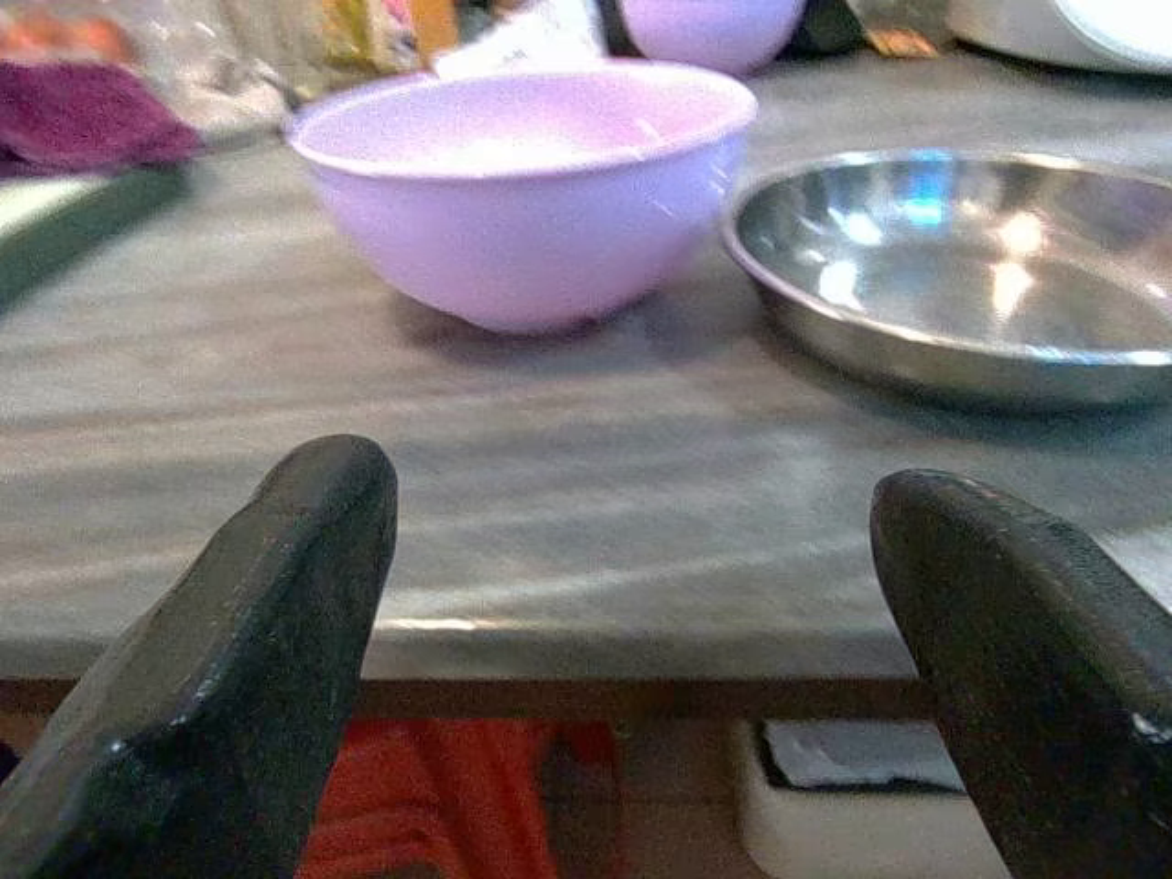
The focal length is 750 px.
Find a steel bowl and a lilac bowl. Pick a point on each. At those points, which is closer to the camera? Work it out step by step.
Steel bowl: pixel (962, 266), depth ≈ 24.9 cm
Lilac bowl: pixel (524, 182), depth ≈ 17.9 cm
Compare the depths: 17.9 < 24.9
Closer: lilac bowl
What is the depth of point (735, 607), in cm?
15.2
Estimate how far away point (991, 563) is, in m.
0.074
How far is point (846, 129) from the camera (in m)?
0.423
